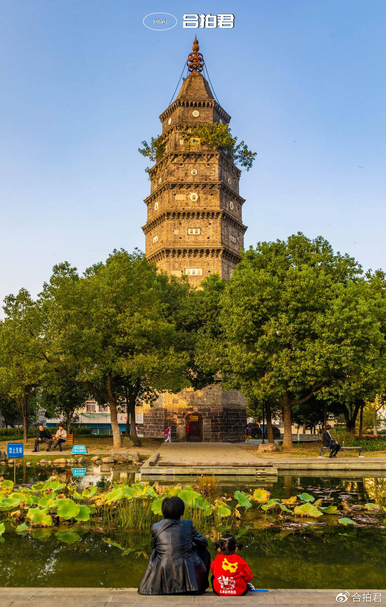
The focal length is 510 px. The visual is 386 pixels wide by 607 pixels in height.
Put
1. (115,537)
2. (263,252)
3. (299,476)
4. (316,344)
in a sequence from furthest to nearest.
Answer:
(263,252), (316,344), (299,476), (115,537)

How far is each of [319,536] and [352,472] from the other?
11523 millimetres

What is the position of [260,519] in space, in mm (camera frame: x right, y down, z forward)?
(1583, 5067, 11883)

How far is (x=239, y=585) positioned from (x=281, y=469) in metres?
16.7

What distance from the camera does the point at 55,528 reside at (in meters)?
11.0

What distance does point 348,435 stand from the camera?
106 feet

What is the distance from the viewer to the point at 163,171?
54719mm

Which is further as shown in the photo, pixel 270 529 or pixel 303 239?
pixel 303 239

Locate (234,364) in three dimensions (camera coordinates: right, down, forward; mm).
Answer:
(2599, 3814, 31844)

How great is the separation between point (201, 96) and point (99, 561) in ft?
178

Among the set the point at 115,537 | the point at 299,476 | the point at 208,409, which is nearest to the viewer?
the point at 115,537

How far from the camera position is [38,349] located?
3012cm

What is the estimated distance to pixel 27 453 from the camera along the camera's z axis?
2684cm

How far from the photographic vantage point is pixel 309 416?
4559 centimetres

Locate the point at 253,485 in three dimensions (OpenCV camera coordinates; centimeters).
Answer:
(208, 619, 1727)

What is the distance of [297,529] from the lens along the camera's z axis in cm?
1096

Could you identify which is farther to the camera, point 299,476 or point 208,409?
point 208,409

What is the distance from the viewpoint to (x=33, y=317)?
102 ft

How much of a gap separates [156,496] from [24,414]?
81.3ft

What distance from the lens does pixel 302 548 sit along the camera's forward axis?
947cm

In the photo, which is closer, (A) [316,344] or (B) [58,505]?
(B) [58,505]

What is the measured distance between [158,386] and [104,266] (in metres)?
10.3

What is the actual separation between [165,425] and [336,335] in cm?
2147
